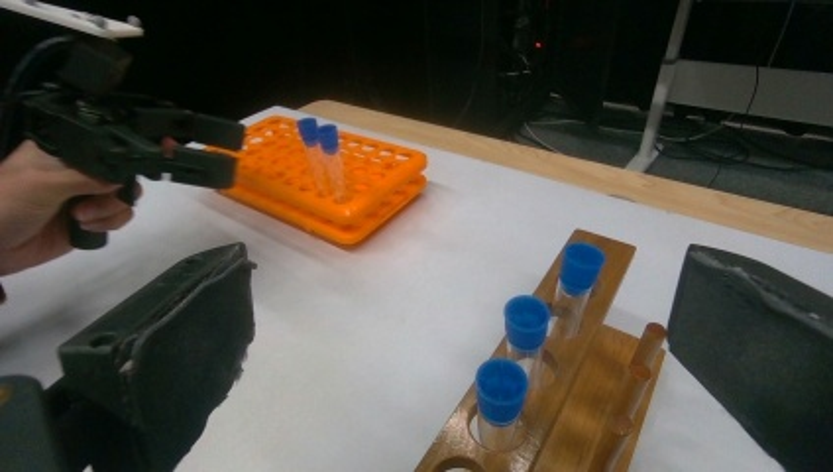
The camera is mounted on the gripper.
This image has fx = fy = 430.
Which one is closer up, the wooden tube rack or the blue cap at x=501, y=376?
the blue cap
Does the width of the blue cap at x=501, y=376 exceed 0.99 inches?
no
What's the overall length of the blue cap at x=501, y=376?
about 0.8 inches
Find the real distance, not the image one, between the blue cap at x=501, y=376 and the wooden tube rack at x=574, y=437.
about 4.8 inches
